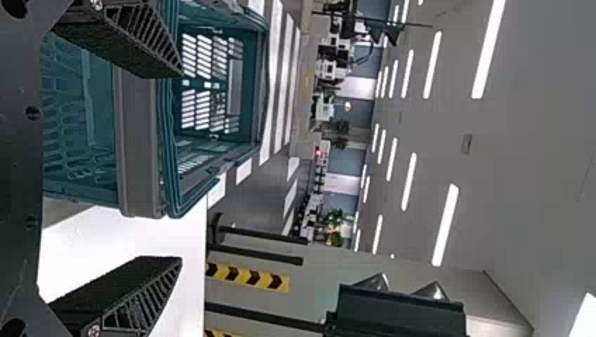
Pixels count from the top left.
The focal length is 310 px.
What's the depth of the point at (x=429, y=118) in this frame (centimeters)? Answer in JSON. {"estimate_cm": 572.9}
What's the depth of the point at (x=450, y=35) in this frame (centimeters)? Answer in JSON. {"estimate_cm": 521.0}
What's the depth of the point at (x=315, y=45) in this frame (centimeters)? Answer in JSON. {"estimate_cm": 760.1}
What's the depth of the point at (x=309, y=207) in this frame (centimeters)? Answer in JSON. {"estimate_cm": 1094.7}
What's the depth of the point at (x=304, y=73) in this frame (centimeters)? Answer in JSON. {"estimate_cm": 693.7}
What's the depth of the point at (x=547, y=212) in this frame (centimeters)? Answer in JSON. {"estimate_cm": 233.2}
